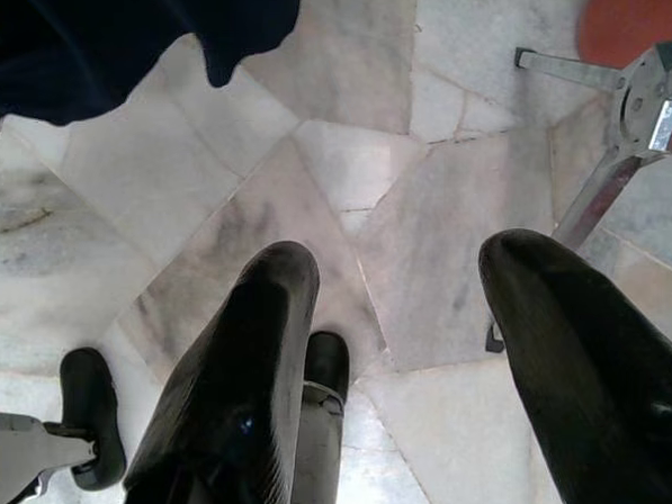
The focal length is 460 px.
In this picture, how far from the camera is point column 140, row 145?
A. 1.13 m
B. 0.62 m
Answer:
B
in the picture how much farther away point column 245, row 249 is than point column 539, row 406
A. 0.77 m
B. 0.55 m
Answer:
B
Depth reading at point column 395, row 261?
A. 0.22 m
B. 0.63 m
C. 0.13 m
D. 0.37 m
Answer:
B
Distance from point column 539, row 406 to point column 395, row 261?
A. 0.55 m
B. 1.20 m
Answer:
A
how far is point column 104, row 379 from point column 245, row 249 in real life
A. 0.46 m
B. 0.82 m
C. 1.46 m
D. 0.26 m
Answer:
D
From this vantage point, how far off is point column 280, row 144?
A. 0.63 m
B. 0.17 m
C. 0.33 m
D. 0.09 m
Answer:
A
